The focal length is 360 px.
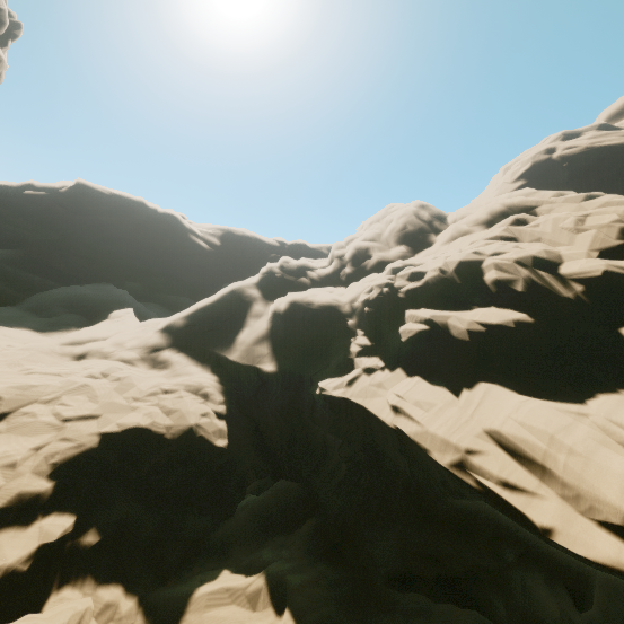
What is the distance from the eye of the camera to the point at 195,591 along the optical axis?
1350 centimetres

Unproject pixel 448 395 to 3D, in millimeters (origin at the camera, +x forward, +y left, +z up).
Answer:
(12802, -4915, -3014)

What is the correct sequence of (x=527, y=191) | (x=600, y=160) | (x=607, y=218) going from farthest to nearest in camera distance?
(x=600, y=160), (x=527, y=191), (x=607, y=218)

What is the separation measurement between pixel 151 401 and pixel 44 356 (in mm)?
7419

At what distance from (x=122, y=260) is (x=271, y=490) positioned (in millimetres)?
35972

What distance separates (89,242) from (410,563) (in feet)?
145

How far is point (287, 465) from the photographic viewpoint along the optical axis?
69.8ft

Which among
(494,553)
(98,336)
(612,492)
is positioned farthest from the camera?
(98,336)

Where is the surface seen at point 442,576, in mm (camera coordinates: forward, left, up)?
(12618, -4677, -9433)

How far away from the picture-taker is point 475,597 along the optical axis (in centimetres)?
1186

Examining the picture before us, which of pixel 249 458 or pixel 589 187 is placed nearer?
pixel 249 458

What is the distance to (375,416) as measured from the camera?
14962 millimetres

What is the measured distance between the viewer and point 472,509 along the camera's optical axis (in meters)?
13.6

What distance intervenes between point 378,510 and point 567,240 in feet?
48.9

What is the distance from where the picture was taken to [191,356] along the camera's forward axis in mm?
24281

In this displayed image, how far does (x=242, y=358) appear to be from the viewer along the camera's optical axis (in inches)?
914

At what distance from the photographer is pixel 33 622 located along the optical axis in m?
10.6

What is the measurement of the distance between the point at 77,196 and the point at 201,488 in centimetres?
3508

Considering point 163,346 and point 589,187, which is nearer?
point 163,346

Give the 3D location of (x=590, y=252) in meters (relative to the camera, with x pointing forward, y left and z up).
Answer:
(14.94, -11.76, 2.51)

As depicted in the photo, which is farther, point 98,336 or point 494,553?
point 98,336

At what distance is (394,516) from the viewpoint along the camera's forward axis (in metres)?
14.9

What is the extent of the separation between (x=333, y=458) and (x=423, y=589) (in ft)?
24.2
